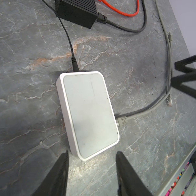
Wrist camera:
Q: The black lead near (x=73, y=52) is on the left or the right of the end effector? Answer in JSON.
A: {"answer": "left"}
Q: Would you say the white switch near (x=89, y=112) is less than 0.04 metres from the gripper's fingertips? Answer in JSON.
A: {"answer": false}
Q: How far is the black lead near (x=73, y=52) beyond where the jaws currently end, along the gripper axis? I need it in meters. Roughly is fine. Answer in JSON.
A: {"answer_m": 0.13}
